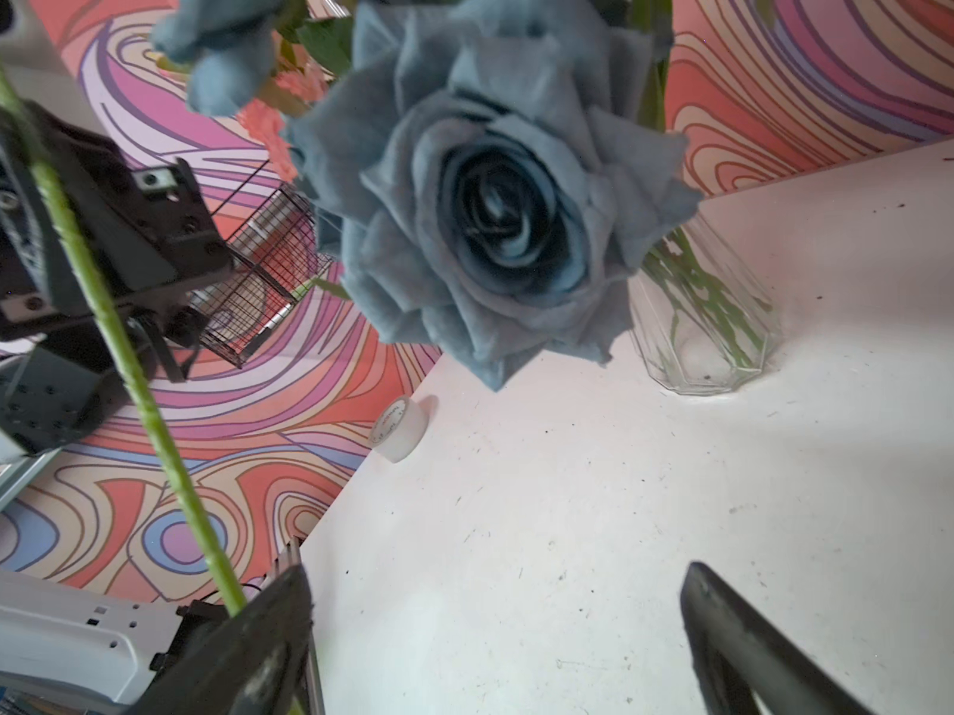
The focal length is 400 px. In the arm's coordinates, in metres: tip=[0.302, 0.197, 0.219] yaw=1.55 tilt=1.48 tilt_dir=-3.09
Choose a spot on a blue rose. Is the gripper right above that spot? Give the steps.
Blue rose: at (491, 204)
Spot straight below the gripper: below the picture
Offset right in the picture: about 0.041 m
Offset up in the picture: about 0.040 m
Picture right, in the arm's axes = (cos(yaw), sin(yaw)) = (cos(1.55), sin(1.55)) = (0.021, 1.000)
Picture up, in the arm's axes = (-sin(yaw), cos(yaw)) = (-1.000, 0.021)
Move = offset right * picture right + offset up * picture up = 0.041 * (0.021, 1.000) + 0.040 * (-1.000, 0.021) = (-0.039, 0.042) m
New position = tip + move = (0.302, 0.197) + (-0.039, 0.042) = (0.263, 0.239) m
Length of the move = sqrt((-0.039)^2 + 0.042^2) = 0.057 m
Lined up (within 0.02 m)? 0.057 >= 0.02, so no
